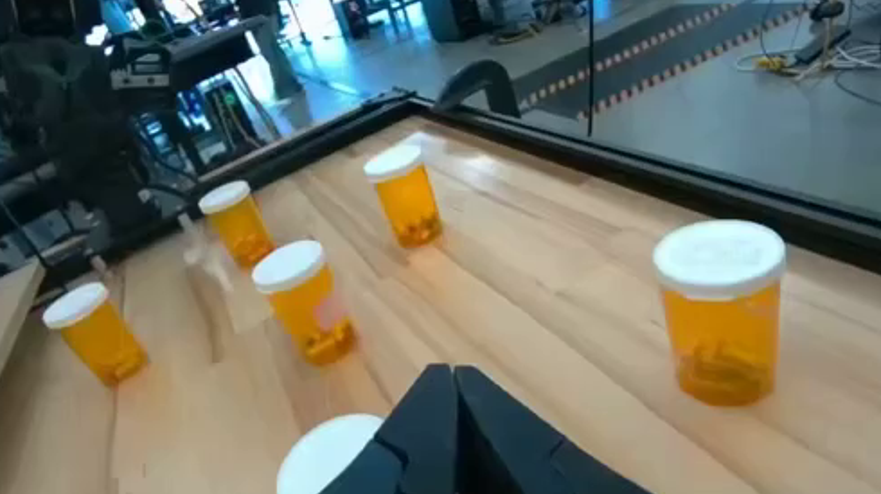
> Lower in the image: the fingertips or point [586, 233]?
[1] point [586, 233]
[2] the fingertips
[2]
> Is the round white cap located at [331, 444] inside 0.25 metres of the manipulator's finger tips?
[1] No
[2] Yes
[2]
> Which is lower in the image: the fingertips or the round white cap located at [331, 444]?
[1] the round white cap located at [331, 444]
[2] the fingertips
[1]
